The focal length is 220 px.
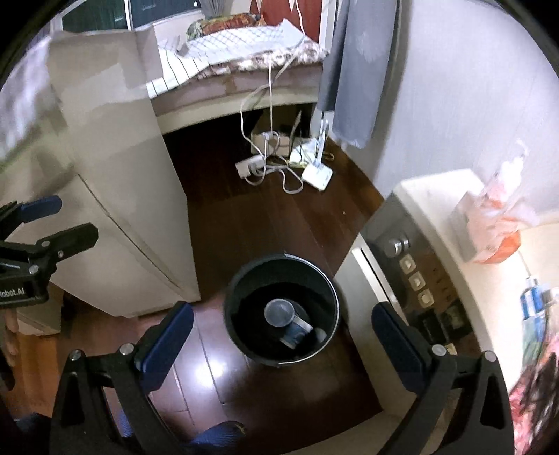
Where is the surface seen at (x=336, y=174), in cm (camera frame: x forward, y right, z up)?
(97.7, 26.8, 31.4)

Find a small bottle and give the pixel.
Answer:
(535, 301)

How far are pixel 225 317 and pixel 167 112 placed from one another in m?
0.807

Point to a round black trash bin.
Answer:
(238,298)

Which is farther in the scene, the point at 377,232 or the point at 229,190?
the point at 229,190

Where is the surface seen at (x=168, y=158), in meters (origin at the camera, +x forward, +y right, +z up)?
(0.696, -0.427, 0.309)

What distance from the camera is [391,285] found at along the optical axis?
13.86 inches

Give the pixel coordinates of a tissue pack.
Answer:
(493,235)

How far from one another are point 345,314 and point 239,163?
76.8cm

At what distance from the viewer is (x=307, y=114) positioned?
100.7cm

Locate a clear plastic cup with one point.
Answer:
(278,312)

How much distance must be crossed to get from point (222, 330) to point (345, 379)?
41.1 centimetres

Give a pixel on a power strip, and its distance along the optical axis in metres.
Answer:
(247, 167), 0.928 metres

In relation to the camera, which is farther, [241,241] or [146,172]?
[241,241]

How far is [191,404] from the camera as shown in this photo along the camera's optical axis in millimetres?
476

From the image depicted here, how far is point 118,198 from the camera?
0.275 m

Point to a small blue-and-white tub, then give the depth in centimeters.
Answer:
[295,333], 56.0 centimeters

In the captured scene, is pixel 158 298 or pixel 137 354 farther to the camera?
pixel 158 298

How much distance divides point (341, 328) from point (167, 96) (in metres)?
1.045

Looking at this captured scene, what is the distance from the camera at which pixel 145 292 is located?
462 mm

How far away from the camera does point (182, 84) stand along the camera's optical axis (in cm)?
59.5

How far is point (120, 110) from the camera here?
0.943 feet

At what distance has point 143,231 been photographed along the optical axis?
358 millimetres
